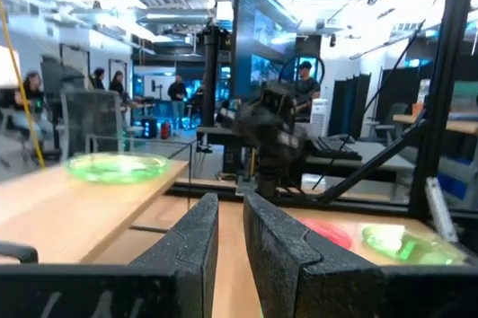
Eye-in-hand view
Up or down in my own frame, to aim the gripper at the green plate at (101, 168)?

It's down.

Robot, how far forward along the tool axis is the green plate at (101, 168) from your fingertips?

The green plate at (101, 168): 13.0 inches.

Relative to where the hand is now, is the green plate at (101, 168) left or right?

Easy: left.

